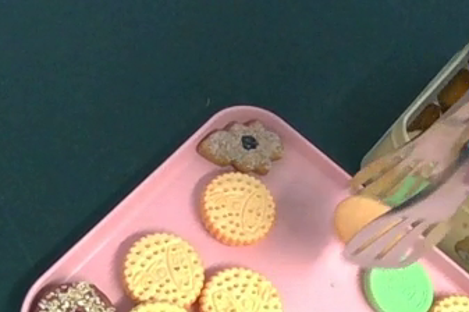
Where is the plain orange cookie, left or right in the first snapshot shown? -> Left
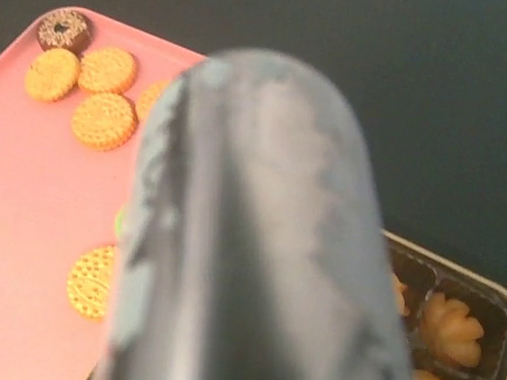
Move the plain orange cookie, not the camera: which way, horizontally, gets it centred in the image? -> Right
